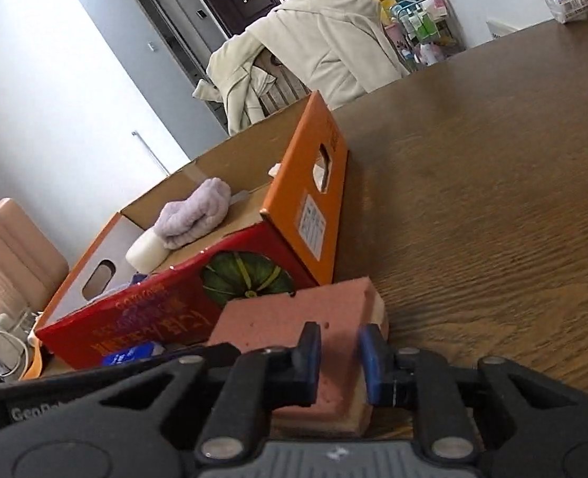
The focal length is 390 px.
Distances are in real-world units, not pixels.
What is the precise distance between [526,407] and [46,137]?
3653mm

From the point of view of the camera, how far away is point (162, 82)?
2868mm

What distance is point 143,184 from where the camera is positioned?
9.976 feet

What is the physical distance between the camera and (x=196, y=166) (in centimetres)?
45.2

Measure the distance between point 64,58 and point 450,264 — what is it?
3210 mm

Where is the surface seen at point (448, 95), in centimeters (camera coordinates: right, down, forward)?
(15.8, -15.1, 36.8)

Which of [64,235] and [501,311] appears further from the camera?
[64,235]

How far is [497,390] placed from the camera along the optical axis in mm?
70

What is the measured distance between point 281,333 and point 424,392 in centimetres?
9.8

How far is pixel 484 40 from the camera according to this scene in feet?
4.150

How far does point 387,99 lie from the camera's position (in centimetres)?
45.2

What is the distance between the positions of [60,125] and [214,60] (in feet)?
8.062

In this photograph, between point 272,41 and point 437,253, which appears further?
point 272,41

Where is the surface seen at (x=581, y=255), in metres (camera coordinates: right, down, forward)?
(0.137, 0.008, 0.151)

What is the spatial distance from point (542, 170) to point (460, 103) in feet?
0.523

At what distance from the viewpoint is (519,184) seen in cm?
21.3

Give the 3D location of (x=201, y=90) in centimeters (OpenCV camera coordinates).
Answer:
(-28.7, -44.4, 110.7)

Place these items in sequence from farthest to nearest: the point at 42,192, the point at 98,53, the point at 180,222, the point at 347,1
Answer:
the point at 42,192 > the point at 98,53 > the point at 347,1 > the point at 180,222

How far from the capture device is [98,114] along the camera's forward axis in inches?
105.42

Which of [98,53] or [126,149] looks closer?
[98,53]

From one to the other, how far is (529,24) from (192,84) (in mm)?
3115

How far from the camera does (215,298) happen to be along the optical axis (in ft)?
0.789

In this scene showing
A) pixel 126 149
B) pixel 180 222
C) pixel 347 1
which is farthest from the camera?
pixel 126 149
